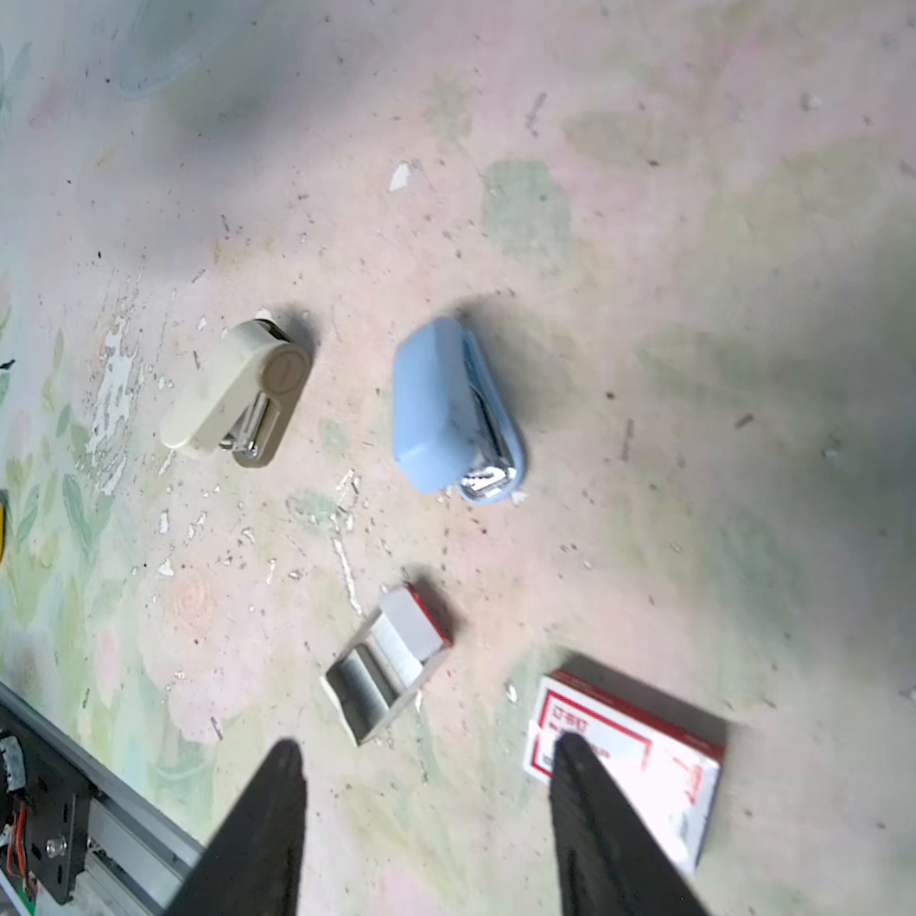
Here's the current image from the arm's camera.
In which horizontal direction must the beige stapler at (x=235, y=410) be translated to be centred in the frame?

right

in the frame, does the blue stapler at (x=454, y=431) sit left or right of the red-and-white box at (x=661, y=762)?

left

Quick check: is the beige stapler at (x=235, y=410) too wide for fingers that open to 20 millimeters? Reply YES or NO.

YES

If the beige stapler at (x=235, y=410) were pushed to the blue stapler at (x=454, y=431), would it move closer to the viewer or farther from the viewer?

closer

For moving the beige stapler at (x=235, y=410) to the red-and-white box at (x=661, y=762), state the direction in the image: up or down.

down

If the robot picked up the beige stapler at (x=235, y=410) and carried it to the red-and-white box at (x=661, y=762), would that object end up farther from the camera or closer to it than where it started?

closer

